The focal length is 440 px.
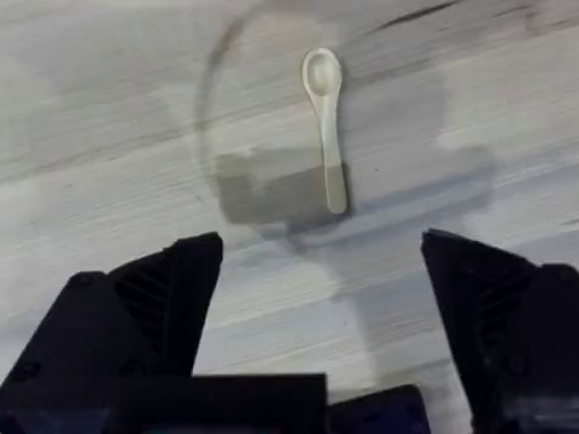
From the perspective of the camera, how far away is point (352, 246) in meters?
0.32

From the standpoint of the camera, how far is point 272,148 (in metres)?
0.30

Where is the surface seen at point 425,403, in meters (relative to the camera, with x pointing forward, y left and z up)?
(0.369, -0.115, -0.158)

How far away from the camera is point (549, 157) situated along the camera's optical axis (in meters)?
0.30

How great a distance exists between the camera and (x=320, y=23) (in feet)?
0.91

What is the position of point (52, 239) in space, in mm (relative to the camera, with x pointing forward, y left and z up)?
(321, 166, -16)

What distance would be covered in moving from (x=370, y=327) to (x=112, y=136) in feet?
0.77

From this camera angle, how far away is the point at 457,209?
0.32m

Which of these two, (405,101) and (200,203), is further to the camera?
(200,203)

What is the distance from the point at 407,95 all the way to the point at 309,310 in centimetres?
17.3

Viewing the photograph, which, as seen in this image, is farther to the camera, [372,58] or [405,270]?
[405,270]

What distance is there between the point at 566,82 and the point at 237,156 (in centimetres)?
22.9

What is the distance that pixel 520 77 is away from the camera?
28.6 cm

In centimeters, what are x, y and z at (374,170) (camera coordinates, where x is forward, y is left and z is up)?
(30.6, -6.0, 3.3)

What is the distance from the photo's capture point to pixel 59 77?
28.7cm

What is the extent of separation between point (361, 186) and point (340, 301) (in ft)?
0.30

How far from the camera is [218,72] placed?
0.29 metres

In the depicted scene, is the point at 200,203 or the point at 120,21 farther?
the point at 200,203

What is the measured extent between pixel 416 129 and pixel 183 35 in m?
0.16

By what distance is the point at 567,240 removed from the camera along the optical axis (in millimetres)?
323

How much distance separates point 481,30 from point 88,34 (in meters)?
0.25
